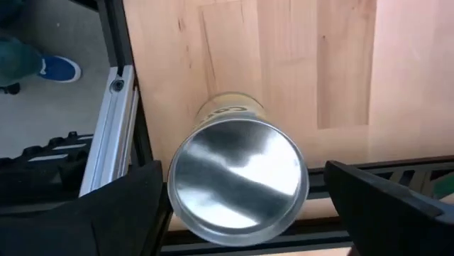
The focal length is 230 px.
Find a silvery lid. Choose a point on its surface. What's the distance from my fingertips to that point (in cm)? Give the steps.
Where the fingertips would meet: at (247, 169), depth ≈ 10.9 cm
Silvery lid: at (237, 180), depth ≈ 10.8 cm
Ahead = object depth - fingertip depth = 10.8 - 10.9 = -0.1 cm
Right of the fingertips ≈ -0.4 cm
Down from the fingertips ≈ 0.5 cm
Total distance = √(ahead² + right² + down²) = √((-0.1)² + (-0.4)² + 0.5²) = 0.6 cm
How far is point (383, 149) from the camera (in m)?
0.211
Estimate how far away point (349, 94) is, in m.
0.197
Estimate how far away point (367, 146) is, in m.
0.210
